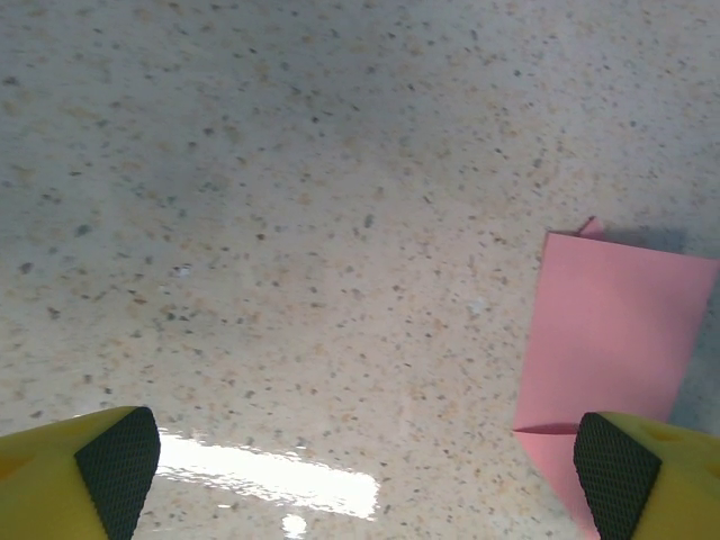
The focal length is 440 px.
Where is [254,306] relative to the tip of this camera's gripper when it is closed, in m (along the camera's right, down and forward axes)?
(-0.039, -0.021, 0.063)

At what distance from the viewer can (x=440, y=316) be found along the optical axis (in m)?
0.186

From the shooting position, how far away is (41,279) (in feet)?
0.429

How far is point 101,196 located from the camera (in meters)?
0.134

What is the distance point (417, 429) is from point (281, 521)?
0.066m

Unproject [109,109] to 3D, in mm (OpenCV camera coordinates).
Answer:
(-76, -48, 131)

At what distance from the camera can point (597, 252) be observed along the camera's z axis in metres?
0.216

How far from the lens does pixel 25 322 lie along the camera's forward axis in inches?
5.14

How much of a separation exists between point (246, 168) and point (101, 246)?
5.2 cm

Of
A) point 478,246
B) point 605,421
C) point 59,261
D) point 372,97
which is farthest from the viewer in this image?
point 478,246

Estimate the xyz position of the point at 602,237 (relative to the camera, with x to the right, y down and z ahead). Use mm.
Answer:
(120, -16, 216)

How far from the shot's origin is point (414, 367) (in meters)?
0.185

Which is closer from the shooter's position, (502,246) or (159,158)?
(159,158)

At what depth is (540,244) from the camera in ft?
0.661

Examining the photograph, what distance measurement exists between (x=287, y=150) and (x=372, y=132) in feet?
0.110

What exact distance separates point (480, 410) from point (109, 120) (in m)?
0.185

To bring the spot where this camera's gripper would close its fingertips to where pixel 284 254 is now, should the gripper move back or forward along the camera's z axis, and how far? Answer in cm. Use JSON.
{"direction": "forward", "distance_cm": 6.4}

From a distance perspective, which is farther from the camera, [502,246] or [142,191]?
[502,246]

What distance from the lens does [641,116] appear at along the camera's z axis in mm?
215

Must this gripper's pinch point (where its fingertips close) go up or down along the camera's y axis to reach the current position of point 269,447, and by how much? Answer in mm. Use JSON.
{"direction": "down", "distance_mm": 33}

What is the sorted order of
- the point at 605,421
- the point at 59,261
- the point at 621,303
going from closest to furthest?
the point at 605,421, the point at 59,261, the point at 621,303

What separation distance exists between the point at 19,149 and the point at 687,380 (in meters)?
0.338

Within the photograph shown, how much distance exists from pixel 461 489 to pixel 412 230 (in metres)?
0.125

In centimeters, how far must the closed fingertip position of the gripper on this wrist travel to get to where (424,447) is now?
11.2

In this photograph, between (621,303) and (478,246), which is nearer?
(478,246)

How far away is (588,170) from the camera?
206mm

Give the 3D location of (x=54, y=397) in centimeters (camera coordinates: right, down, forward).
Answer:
(-9.6, 4.0, 13.6)
